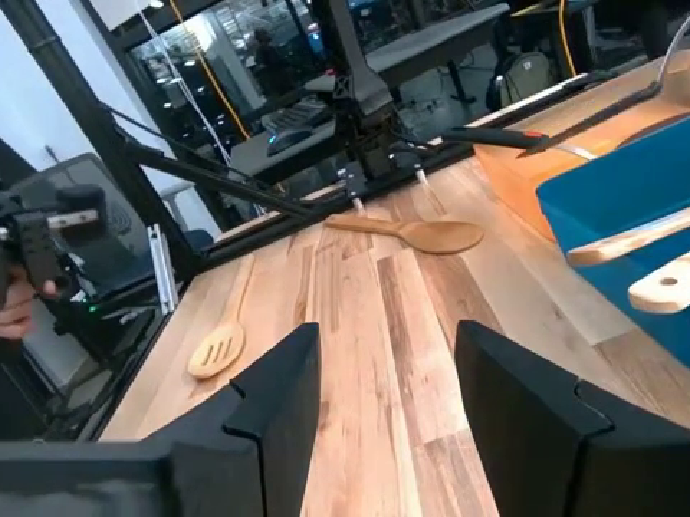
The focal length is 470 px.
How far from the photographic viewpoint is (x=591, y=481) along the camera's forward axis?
0.185 feet

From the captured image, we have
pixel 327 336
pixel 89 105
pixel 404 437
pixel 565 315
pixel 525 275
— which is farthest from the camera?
pixel 89 105

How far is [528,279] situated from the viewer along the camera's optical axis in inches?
15.57

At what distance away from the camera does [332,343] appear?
443 millimetres

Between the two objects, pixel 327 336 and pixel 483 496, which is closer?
pixel 483 496

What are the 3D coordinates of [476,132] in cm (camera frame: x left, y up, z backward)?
(-16.0, 15.2, -56.1)

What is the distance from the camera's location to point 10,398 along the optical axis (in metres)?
2.66

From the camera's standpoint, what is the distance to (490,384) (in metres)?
0.08

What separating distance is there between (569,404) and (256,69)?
4061 millimetres

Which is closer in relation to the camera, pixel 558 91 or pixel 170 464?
pixel 170 464

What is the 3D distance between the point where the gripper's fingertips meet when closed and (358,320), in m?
0.35

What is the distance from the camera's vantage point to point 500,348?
88mm

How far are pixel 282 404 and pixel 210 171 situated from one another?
74.4 centimetres

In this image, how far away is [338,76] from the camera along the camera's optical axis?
667 millimetres

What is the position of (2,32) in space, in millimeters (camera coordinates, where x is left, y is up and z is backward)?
(2316, 1529, -3159)

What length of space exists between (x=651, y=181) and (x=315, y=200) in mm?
536

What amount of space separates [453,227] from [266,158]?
2.571ft

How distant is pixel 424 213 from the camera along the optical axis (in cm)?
61.6

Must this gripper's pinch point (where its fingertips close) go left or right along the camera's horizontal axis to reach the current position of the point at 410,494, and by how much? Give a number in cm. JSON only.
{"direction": "right", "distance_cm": 2.5}

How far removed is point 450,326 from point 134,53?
3.96 meters

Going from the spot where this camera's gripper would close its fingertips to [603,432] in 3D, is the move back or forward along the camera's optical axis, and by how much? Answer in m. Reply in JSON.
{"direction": "back", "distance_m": 0.051}

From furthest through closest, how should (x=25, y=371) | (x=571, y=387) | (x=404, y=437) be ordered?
(x=25, y=371)
(x=404, y=437)
(x=571, y=387)

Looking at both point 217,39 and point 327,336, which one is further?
point 217,39

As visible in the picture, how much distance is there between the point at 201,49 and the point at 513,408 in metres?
4.05

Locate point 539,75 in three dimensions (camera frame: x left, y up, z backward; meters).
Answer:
(-1.386, 1.304, -3.267)

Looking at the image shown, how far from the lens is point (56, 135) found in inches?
134.53

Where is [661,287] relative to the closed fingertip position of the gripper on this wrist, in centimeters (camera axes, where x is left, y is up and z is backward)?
(-13.2, 0.5, -9.9)
